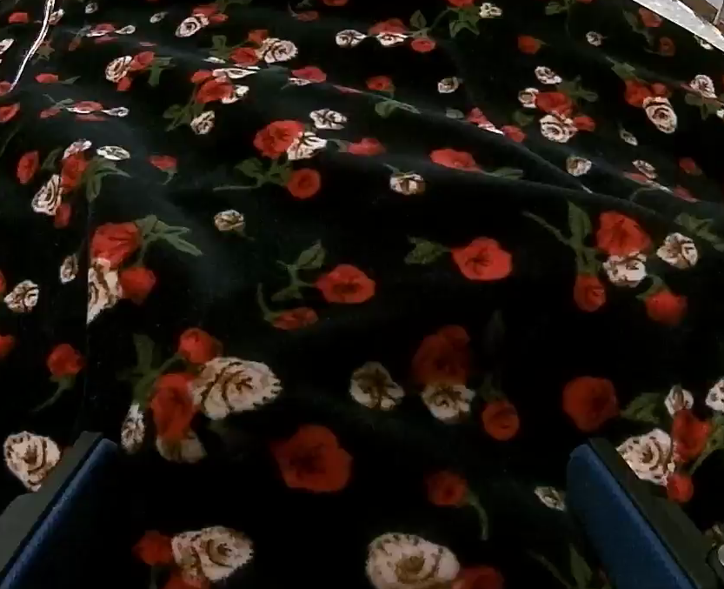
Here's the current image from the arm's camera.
Question: Let me know the depth of point (645, 496). Use inches.
Answer: 3.2 inches.

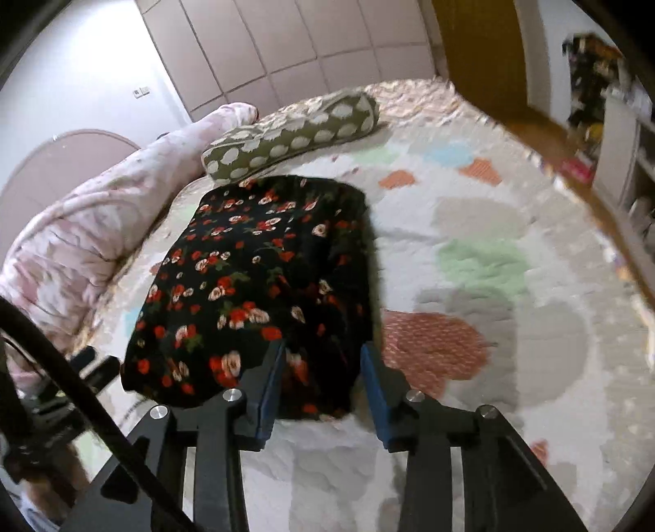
Question: Let me know the depth of point (522, 149). Use inches.
Answer: 13.1 inches.

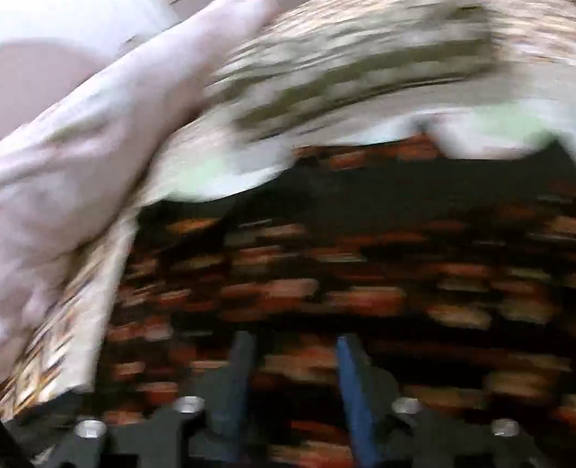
Question: Let me know the depth of point (370, 74). Use inches.
Answer: 14.8 inches.

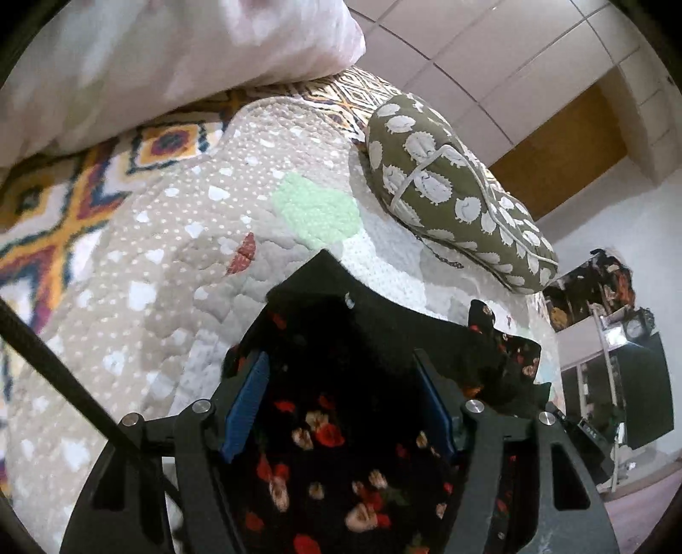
Question: Let me know the depth of point (464, 96). Use inches.
Answer: 50.9 inches.

